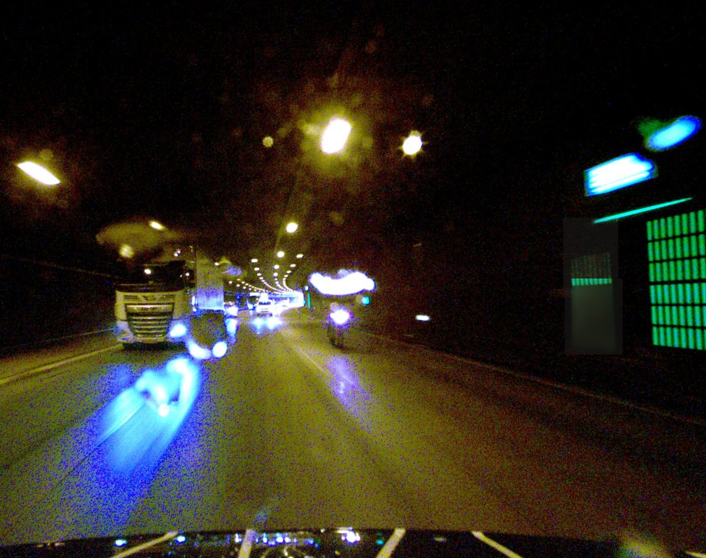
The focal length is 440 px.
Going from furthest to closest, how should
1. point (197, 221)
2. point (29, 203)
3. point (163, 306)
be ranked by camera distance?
1. point (197, 221)
2. point (163, 306)
3. point (29, 203)

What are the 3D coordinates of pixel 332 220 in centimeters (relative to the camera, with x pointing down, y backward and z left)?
(-266, -2086, 115)

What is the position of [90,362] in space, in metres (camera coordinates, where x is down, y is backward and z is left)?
(2.48, -11.86, 7.92)

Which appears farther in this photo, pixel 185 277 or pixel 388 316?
pixel 388 316

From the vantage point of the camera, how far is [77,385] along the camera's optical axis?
8.19m

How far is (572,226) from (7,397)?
1188cm

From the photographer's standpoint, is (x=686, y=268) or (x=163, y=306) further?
(x=163, y=306)

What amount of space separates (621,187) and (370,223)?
14.3 m

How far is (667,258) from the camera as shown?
8.56m

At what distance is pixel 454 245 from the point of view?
1589cm

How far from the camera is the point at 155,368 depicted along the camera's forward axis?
1065cm

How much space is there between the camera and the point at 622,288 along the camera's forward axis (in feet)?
32.2

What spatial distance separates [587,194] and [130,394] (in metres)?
9.74

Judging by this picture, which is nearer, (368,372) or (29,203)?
(368,372)

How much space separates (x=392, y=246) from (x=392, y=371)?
12.8m

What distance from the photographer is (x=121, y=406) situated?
6.59 m

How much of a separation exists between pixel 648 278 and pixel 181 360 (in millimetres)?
10911

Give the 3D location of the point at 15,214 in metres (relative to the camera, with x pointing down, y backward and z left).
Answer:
(-2.18, -12.41, 10.88)

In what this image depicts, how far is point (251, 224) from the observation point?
62.0 ft

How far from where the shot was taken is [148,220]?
619 inches

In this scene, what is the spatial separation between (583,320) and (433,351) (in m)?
4.31

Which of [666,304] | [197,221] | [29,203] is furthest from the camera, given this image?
[197,221]

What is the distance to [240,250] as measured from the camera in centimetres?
2802
